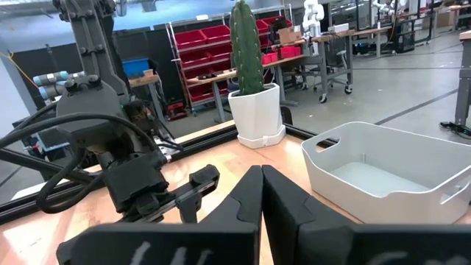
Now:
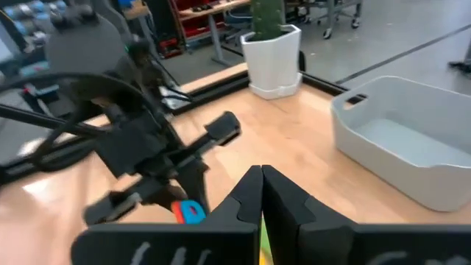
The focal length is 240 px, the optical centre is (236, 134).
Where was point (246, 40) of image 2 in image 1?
[233, 95]
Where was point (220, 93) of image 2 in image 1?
[210, 144]
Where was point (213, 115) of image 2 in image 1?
[201, 163]
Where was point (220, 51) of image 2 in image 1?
[222, 114]
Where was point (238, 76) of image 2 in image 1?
[228, 129]
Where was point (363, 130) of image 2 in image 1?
[338, 172]
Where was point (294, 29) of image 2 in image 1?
[274, 86]
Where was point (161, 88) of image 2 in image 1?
[154, 137]
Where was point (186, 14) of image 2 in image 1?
[193, 81]
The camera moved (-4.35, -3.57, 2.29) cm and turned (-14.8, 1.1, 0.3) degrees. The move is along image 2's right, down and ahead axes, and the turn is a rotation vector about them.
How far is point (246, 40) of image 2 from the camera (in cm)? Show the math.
In image 1: (233, 95)
Lens distortion: small
Corrected for the turn = (233, 95) rotated by (14.8, -1.1, -0.3) degrees = (228, 27)
Shift in x = 228 - 246 = -18 px
Pixels from centre = 228 - 236 = -8 px
Depth = (focal length * move right - pixels from centre * move ahead) / shift = (240 * (-4.35) - (-8) * 2.29) / (-18) = (-1044 - (-18.32)) / (-18) = -1025.68 / (-18) = 57.0 cm
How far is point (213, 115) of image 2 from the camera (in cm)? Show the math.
In image 1: (201, 163)
Lens distortion: small
Corrected for the turn = (201, 163) rotated by (14.8, -1.1, -0.3) degrees = (196, 101)
Shift in x = 196 - 213 = -17 px
Pixels from centre = 196 - 236 = -40 px
Depth = (focal length * move right - pixels from centre * move ahead) / shift = (240 * (-4.35) - (-40) * 2.29) / (-17) = (-1044 - (-91.6)) / (-17) = -952.4 / (-17) = 56.0 cm
